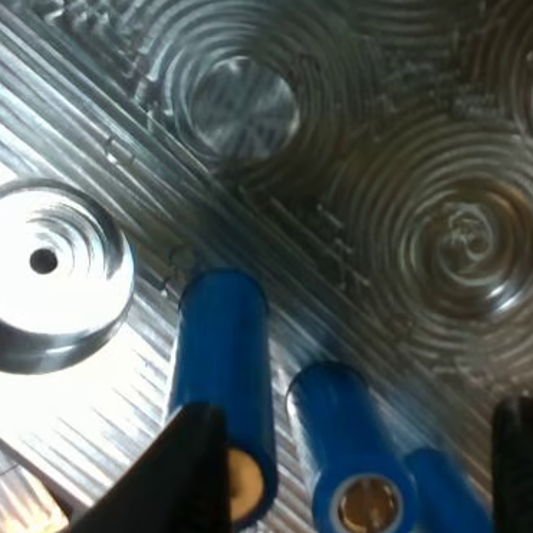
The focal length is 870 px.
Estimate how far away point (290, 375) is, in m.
0.189
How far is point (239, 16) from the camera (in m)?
0.176
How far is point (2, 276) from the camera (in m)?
0.180
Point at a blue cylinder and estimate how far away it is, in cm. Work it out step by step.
Position in the image: (223, 349)
Edges: (169, 403), (271, 396)
Size in the image = sqrt((271 - 169)**2 + (403 - 396)**2) = 102 px
True size ~ 1.7 cm
Distance from the camera = focal length * true size / size in the image = 870 * 1.7 / 102 = 14.5 cm
